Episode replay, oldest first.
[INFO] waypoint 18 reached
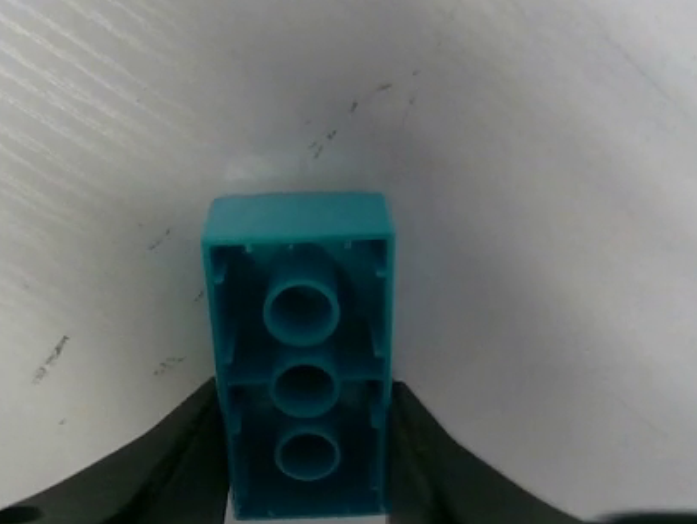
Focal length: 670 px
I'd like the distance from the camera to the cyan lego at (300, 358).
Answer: approx. 0.120 m
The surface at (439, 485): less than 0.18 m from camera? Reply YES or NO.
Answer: YES
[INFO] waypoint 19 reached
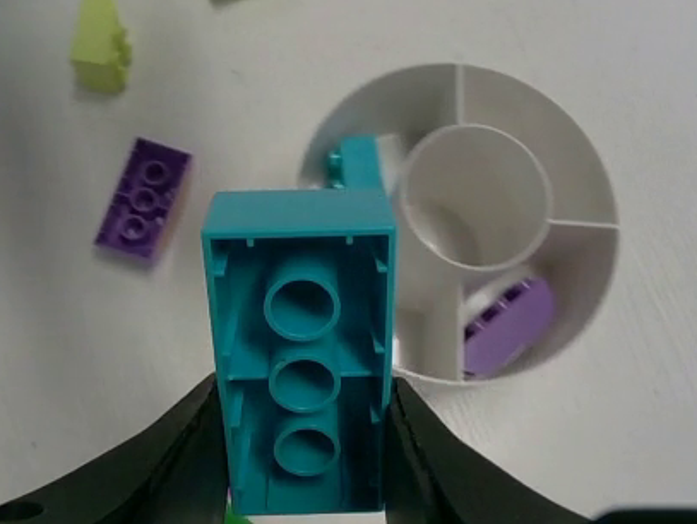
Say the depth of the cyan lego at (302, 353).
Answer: approx. 0.119 m
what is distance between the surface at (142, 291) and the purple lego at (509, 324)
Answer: approx. 0.194 m
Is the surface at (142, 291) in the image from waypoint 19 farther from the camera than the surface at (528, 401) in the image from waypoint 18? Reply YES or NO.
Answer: YES
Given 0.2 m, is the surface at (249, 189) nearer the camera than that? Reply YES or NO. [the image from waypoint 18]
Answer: YES
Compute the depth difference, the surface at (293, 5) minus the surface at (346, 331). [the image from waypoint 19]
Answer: approx. 0.295 m
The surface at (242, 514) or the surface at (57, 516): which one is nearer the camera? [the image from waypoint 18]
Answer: the surface at (57, 516)
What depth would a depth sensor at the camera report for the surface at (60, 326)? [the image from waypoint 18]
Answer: approx. 0.137 m
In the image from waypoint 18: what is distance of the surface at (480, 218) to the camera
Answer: approx. 0.133 m
